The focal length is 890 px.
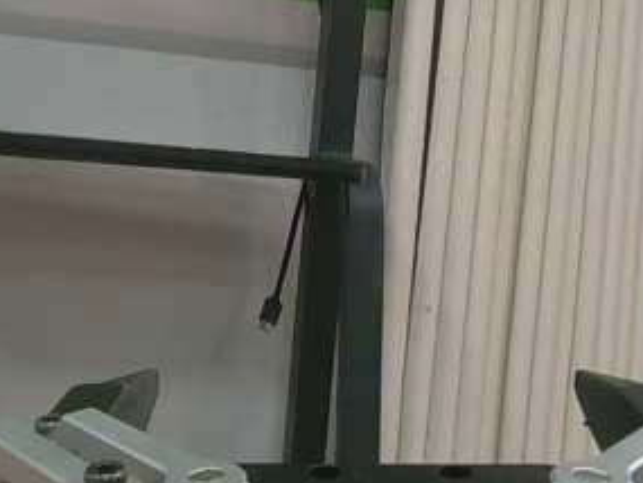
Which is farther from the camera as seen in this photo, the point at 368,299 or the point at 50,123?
the point at 50,123

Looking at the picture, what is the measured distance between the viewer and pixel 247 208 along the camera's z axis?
1.09 m

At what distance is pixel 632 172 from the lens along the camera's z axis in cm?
107.6

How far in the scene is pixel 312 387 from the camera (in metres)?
1.00

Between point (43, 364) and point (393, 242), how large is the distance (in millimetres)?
429

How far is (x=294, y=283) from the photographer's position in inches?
43.40

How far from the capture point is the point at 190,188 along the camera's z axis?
1058 millimetres

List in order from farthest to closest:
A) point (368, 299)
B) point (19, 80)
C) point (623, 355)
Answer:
point (623, 355)
point (19, 80)
point (368, 299)

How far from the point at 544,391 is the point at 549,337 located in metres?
0.07

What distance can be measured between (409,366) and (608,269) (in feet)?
0.92

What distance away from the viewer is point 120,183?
1.03 meters

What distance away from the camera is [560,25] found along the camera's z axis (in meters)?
1.02

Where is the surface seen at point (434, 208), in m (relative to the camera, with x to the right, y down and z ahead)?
(0.128, -0.038, 1.008)

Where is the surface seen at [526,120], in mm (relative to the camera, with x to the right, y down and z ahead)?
(242, -143, 1032)

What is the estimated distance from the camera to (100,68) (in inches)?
39.55

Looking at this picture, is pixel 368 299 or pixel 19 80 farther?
pixel 19 80

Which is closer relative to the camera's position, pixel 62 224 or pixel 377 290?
pixel 377 290

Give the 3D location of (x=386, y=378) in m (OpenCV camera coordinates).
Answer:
(0.074, 0.156, 1.022)

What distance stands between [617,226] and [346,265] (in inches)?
16.24

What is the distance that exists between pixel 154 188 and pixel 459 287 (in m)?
0.38

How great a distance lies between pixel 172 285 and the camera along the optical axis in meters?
1.07

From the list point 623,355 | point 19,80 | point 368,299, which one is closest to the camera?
point 368,299

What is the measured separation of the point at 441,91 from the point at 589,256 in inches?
11.03
